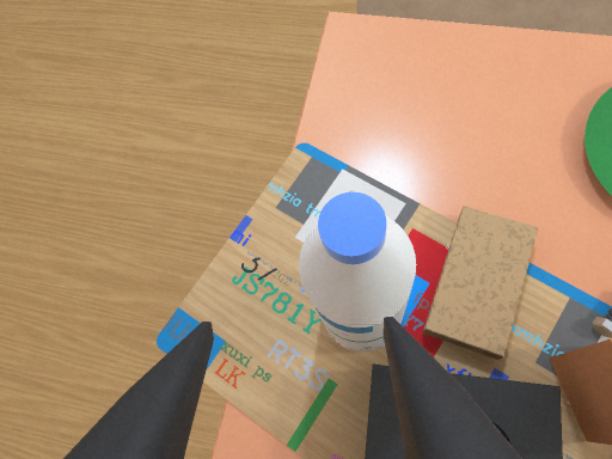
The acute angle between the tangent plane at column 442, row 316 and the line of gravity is 90 degrees.
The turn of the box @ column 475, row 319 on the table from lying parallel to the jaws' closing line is 68 degrees.
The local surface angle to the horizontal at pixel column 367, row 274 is 65 degrees.
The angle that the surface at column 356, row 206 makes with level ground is 0 degrees.
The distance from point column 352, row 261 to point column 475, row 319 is 19.7 centimeters.
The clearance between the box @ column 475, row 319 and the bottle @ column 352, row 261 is 1.8 centimeters.
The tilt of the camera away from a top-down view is 21 degrees.
